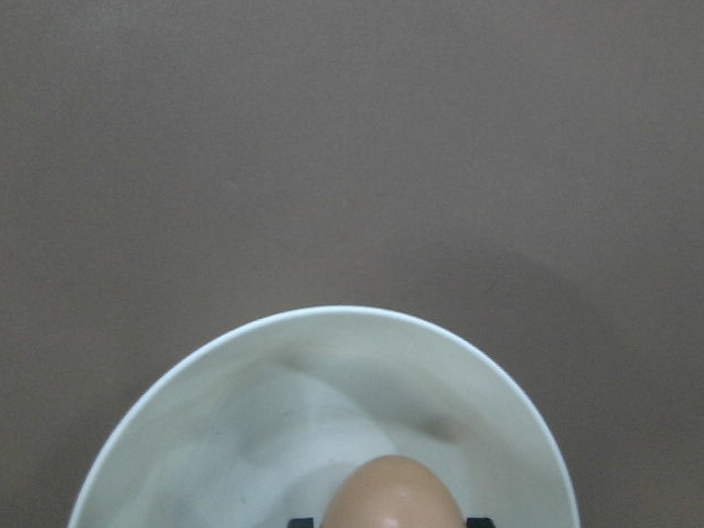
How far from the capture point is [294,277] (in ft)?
0.565

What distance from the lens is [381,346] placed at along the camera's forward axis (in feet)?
0.517

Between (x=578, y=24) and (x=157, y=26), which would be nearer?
(x=157, y=26)

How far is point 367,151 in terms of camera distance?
18.1cm

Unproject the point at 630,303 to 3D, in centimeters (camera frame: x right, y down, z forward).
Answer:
(10.4, 1.5, 19.4)

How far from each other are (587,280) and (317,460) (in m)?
0.116

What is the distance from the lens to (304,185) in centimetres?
17.6

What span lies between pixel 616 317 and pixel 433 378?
80 millimetres

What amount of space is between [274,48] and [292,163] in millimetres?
40

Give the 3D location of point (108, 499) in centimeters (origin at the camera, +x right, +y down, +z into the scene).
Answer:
(-5.8, 5.6, 12.3)

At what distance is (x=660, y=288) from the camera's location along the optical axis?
0.647ft

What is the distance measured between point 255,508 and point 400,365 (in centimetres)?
6.4

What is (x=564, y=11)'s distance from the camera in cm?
20.1

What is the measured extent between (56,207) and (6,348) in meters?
0.045

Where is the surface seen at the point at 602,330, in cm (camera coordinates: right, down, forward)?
(9.2, 2.5, 19.1)

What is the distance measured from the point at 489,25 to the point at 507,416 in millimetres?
141

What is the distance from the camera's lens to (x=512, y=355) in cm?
18.4

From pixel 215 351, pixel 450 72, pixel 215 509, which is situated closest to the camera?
pixel 215 351

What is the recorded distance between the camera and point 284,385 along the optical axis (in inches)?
6.60

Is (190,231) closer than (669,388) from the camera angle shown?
Yes

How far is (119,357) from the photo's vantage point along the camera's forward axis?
16.0 centimetres

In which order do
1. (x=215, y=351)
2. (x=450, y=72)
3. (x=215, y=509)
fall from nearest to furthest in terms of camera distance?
(x=215, y=351), (x=215, y=509), (x=450, y=72)

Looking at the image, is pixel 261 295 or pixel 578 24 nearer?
pixel 261 295
